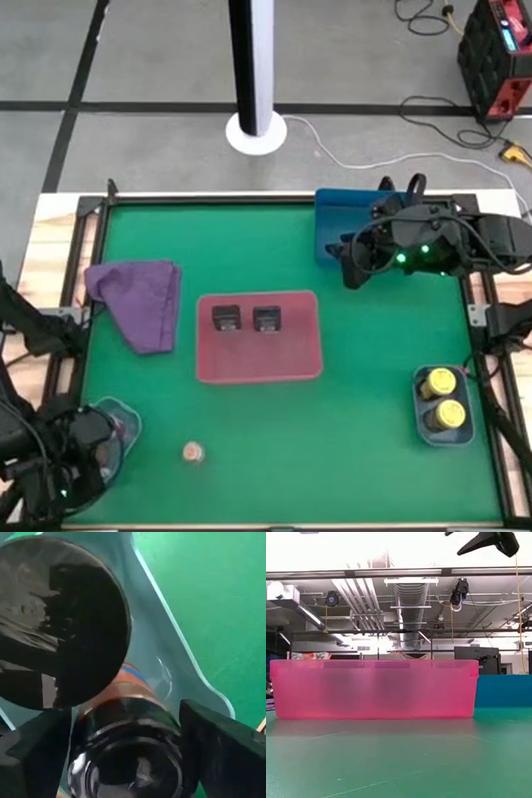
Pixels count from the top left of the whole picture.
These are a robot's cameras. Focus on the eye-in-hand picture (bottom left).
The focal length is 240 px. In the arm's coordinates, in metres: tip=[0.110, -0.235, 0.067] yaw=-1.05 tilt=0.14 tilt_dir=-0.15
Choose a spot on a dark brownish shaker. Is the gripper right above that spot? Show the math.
Dark brownish shaker: at (126, 725)
Spot straight below the gripper: (127, 709)
Gap right in the image ~ -0.006 m
Gap up in the image ~ 0.008 m (measured in the arm's xy plane; from this camera angle, the point appears below the landing spot)
Image right, in the arm's axes = (cos(yaw), sin(yaw)) = (cos(-1.05), sin(-1.05)) = (0.498, -0.867)
Image up, in the arm's axes = (-sin(yaw), cos(yaw)) = (0.867, 0.498)
Move = gap right * image right + gap up * image up = -0.006 * (0.498, -0.867) + 0.008 * (0.867, 0.498) = (0.004, 0.009) m
Target = tip + move = (0.110, -0.235) + (0.004, 0.009) = (0.114, -0.226) m
Length of the move = sqrt(0.004**2 + 0.009**2) = 0.010 m
Lined up (within 0.02 m)? 0.010 < 0.02, so yes
